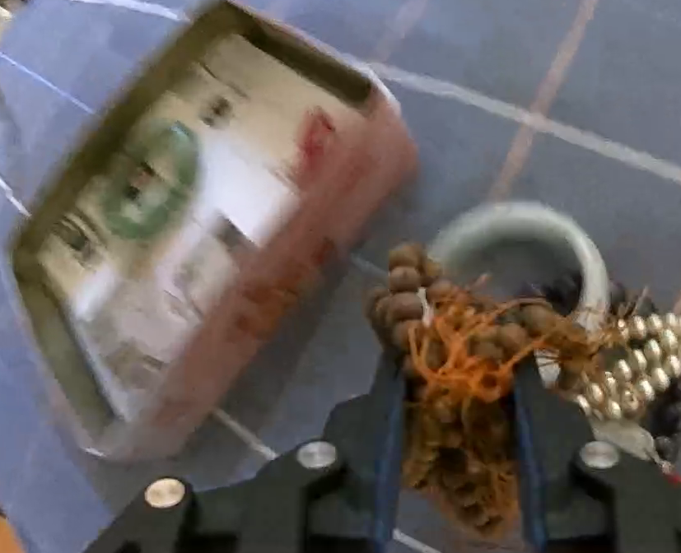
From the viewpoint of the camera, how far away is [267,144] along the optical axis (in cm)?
25.4

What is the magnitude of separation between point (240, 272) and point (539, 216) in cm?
11.4

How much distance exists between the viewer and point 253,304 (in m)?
0.20

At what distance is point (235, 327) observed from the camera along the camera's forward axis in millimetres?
201

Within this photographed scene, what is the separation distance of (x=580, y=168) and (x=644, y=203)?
32mm

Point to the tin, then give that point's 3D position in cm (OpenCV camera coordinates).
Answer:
[336,230], at (-0.2, -1.9, 21.0)

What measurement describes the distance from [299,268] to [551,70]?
0.15 m

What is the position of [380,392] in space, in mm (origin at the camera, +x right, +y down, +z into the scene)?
(8, 24, 103)

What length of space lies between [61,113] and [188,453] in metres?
0.28

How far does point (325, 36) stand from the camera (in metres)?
0.26

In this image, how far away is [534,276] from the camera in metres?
0.19

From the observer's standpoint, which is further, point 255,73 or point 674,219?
point 255,73

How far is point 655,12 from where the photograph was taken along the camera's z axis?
0.19 meters

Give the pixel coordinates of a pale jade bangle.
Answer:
(525,230)

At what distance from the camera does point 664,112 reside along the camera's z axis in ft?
0.60

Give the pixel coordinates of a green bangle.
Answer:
(155, 173)

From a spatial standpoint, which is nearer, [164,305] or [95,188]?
[164,305]

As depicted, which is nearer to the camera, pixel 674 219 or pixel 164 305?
pixel 674 219

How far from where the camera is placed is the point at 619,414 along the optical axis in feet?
0.49

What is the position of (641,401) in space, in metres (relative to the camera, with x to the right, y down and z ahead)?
(0.100, 0.046, 0.147)
